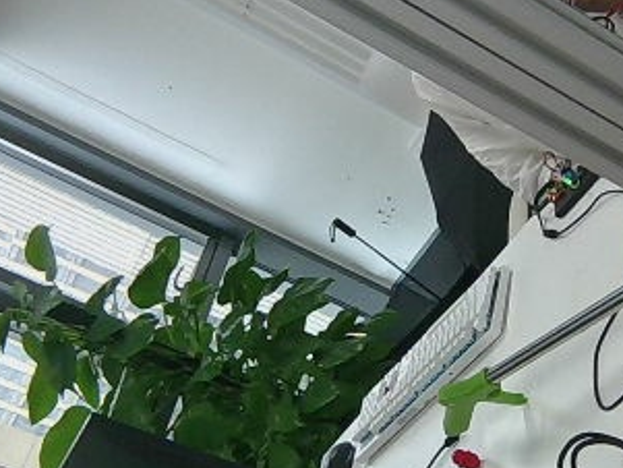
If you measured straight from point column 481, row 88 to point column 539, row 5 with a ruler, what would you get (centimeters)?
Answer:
5.0 cm
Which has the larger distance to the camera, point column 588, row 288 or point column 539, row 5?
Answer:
Point column 588, row 288
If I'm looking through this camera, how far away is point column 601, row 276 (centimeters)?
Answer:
108.0 cm
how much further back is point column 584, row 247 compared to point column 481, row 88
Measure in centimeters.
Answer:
67.9 cm
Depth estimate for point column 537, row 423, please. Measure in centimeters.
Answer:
107.3 cm
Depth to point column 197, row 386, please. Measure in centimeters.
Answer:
310.6 cm
